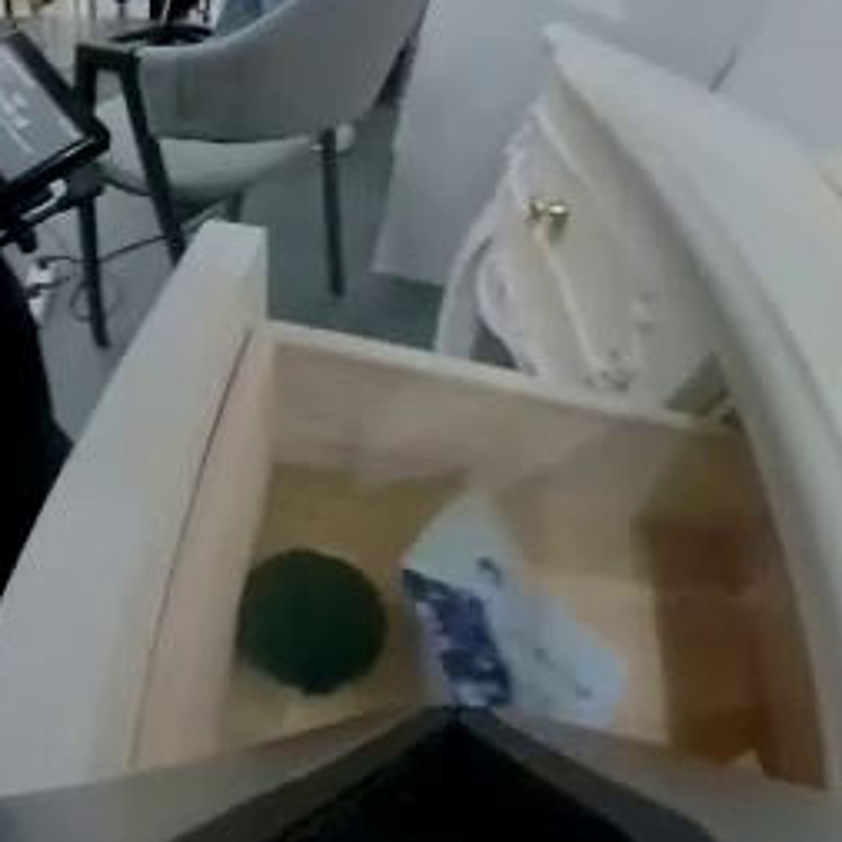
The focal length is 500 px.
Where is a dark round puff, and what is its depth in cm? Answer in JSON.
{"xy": [307, 620], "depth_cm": 17.5}
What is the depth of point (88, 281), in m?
0.790
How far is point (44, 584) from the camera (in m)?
0.078
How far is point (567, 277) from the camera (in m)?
0.348
